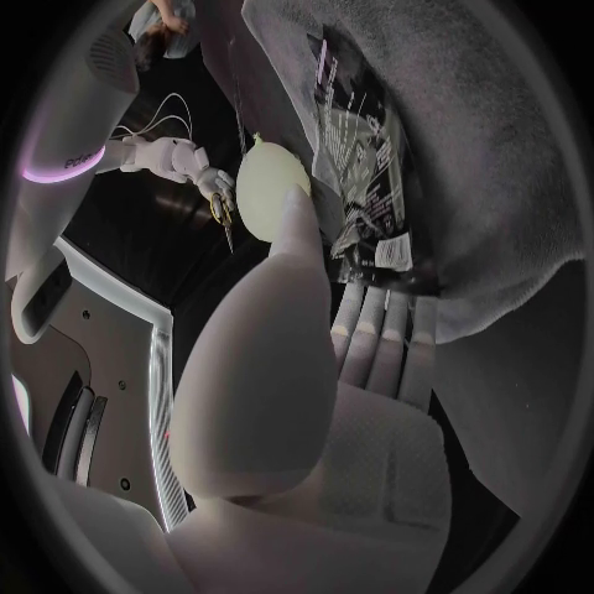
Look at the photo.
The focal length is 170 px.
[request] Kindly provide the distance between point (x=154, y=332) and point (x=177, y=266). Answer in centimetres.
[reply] 64.7 centimetres
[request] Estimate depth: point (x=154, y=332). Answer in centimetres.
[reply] 141.9 centimetres
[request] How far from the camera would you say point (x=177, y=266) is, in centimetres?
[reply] 149.0 centimetres
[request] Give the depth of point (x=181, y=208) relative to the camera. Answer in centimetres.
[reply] 117.5 centimetres
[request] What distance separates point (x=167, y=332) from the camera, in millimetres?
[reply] 1559 millimetres
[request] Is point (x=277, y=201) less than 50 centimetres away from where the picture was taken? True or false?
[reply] True
